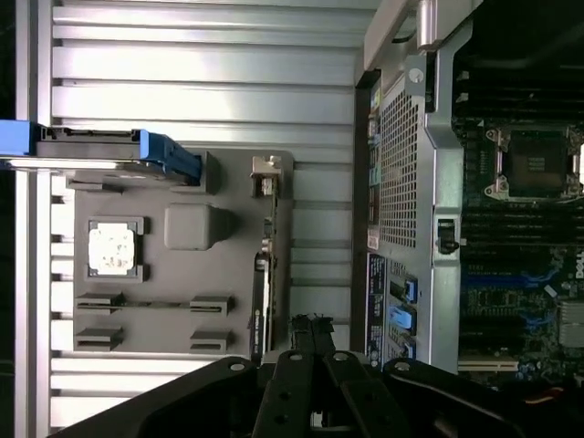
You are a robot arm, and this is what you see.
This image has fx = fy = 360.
Q: What is the depth value of the spot at pixel (359, 319)?
A: Approx. 35.5 cm.
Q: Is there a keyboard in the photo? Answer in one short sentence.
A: No, there is no keyboard in view.
Q: Please tell me the depth of the spot at pixel (79, 417) as seen from the camera.
A: Approx. 37.2 cm.
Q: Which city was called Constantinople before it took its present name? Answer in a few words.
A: Istanbul, in Turkey
Q: Tell me which of the spot at pixel (219, 52) and the spot at (265, 274) is more distant from the lens.
A: The spot at pixel (219, 52).
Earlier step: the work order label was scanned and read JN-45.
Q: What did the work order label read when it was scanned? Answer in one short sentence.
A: The work order label read JN-45.
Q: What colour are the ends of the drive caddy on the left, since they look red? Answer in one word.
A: Blue
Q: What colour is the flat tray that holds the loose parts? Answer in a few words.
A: Dark grey
